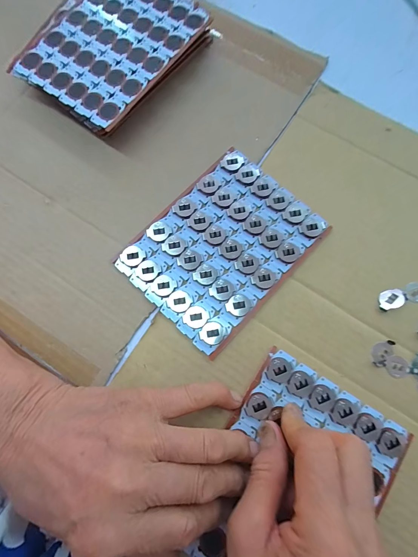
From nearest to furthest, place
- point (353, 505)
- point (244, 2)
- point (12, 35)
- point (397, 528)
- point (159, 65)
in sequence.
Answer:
point (353, 505)
point (397, 528)
point (159, 65)
point (244, 2)
point (12, 35)

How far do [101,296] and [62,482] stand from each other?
127mm

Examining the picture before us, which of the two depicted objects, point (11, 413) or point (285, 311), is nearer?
point (11, 413)

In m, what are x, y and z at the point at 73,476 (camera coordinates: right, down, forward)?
(-0.069, 0.101, 0.146)

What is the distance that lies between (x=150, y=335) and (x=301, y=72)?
0.296m

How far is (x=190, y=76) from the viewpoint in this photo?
0.291 m

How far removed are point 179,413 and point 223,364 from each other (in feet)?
0.175

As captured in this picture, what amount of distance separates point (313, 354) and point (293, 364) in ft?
0.064

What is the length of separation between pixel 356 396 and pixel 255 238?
0.143 meters

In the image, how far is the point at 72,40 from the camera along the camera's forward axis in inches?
10.33

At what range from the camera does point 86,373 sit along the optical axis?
22.2cm

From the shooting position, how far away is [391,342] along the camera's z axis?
22.5 centimetres

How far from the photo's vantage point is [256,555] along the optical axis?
0.148 metres

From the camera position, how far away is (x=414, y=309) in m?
0.230

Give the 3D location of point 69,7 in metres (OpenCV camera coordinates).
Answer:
(-0.131, -0.255, 0.271)

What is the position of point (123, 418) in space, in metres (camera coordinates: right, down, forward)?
(-0.048, 0.078, 0.161)

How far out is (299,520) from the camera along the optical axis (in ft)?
0.463

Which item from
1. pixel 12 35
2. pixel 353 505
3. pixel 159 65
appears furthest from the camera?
pixel 12 35

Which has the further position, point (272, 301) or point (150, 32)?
point (150, 32)

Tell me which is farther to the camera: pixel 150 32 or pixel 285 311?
pixel 150 32

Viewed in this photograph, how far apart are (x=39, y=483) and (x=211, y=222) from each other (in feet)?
0.668

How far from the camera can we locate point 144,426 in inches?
6.31

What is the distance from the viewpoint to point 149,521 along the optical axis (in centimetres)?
14.8
